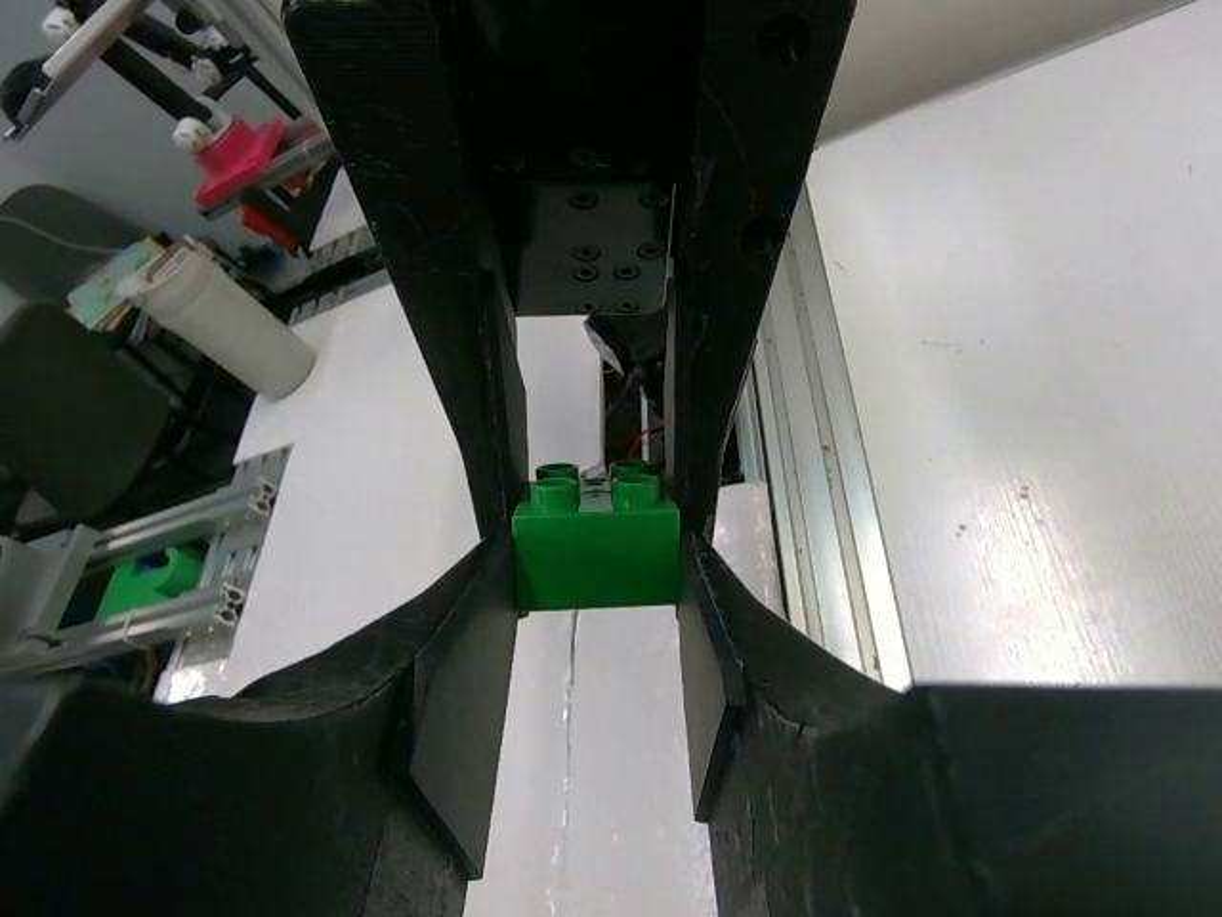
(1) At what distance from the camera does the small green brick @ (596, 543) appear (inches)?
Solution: Looking through the camera, the small green brick @ (596, 543) is about 5.7 in away.
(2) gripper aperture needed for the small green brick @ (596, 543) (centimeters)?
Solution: The real width of the small green brick @ (596, 543) is roughly 3.1 cm.
